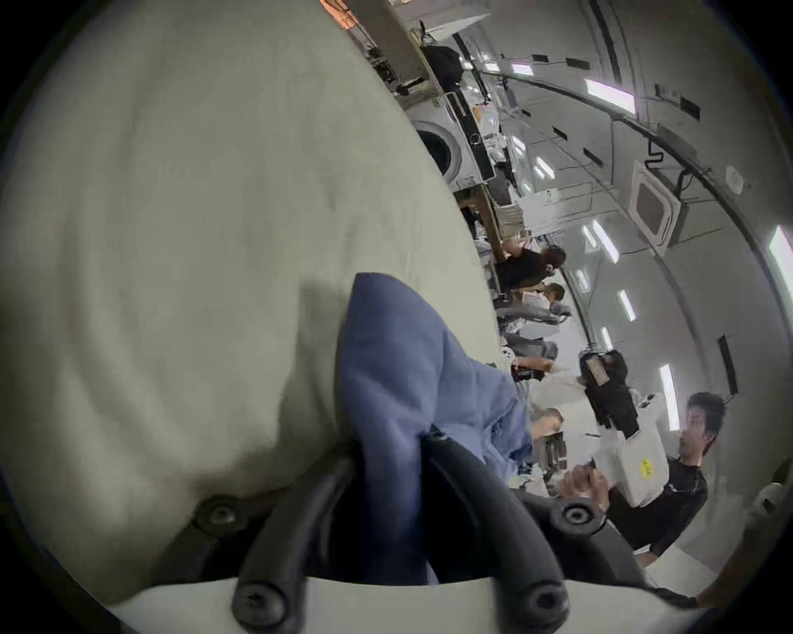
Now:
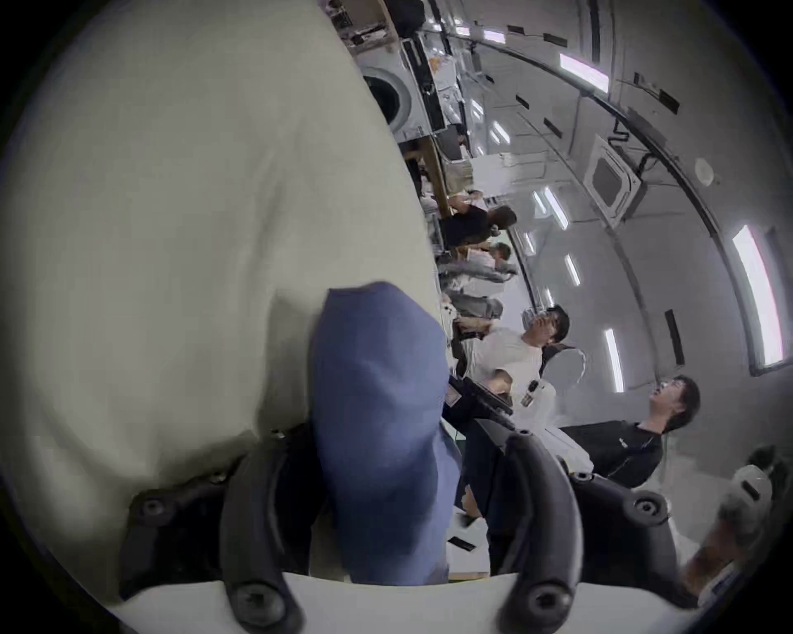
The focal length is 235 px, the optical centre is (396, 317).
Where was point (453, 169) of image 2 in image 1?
[505, 214]
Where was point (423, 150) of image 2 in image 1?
[475, 198]
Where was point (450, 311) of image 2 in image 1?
[508, 354]
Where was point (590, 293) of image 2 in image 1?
[645, 327]
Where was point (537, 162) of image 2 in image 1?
[582, 195]
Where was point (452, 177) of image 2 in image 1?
[504, 222]
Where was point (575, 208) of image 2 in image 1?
[623, 239]
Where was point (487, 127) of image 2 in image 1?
[531, 164]
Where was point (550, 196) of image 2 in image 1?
[599, 229]
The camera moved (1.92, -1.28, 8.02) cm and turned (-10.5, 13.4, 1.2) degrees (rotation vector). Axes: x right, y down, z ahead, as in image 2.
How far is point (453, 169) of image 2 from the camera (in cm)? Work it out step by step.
Same point in image 1: (505, 214)
Lens distortion: too large to triangulate
Depth ≈ 138.5 cm
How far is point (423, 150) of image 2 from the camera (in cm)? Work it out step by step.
Same point in image 1: (475, 198)
Lens distortion: too large to triangulate
Depth ≈ 117.5 cm
